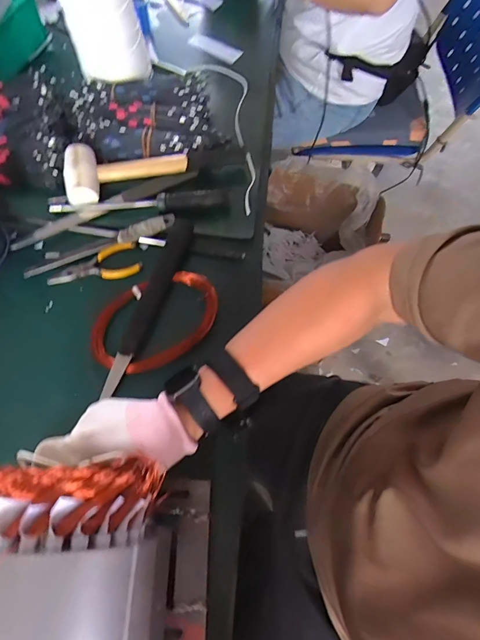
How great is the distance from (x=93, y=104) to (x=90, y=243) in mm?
256

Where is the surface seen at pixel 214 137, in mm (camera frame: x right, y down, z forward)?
(-40, -283, 552)

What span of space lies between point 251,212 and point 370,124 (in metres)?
0.770

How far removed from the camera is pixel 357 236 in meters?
0.999

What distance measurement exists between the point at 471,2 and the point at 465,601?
5.119 feet

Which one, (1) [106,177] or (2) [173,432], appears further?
(1) [106,177]

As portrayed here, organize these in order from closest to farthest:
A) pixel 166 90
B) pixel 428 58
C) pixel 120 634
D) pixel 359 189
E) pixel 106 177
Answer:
1. pixel 120 634
2. pixel 106 177
3. pixel 166 90
4. pixel 359 189
5. pixel 428 58

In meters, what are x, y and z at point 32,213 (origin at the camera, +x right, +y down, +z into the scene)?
(-0.303, -0.155, 0.520)

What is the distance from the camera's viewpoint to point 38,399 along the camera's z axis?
437mm

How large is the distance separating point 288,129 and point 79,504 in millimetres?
1042

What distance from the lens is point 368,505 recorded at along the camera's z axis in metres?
0.344

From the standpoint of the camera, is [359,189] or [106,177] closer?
[106,177]

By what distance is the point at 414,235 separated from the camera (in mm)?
1562

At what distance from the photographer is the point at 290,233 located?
3.691 ft

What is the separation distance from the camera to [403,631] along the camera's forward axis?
273 mm

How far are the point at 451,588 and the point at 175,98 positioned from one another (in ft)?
2.295

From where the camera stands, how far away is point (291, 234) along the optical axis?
3.689ft

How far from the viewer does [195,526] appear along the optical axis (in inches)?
13.41

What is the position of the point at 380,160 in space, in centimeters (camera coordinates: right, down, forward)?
(42.8, -48.6, 108.7)

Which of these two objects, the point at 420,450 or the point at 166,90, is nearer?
the point at 420,450

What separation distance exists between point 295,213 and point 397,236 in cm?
73.0

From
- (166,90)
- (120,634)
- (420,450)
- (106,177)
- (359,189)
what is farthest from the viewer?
(359,189)

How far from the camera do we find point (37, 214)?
1.709 ft
